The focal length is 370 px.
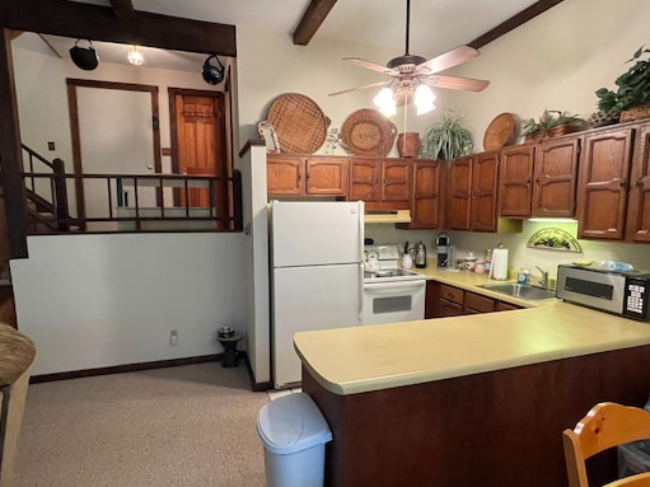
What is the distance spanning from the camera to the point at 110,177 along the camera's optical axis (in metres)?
3.33

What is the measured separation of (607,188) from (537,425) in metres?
1.58

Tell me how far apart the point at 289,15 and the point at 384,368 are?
3136mm

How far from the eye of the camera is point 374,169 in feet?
12.0

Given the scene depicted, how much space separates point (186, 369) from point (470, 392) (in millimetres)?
2795

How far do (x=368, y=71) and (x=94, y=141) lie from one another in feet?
12.1

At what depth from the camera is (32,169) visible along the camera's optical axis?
14.6 ft

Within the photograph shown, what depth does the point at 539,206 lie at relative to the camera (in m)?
2.83

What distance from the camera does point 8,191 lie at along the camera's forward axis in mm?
2978

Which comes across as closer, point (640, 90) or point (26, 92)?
point (640, 90)

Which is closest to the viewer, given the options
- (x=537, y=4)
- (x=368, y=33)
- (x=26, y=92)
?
(x=537, y=4)

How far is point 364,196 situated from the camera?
12.0 ft

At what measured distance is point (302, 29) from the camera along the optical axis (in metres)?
3.33

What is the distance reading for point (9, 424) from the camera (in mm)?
1358

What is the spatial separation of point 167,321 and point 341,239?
1884 millimetres

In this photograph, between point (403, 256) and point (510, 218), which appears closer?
point (510, 218)

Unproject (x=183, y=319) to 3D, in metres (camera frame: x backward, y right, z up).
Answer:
(-3.55, -1.38, -0.75)

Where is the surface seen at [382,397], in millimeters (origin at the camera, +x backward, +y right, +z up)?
(-1398, 219, -592)

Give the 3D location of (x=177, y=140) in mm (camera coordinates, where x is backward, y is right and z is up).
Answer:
(-5063, -2046, 1422)

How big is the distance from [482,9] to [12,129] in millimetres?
4033

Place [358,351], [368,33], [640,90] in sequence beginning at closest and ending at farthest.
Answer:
[358,351], [640,90], [368,33]

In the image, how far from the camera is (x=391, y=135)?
399 cm
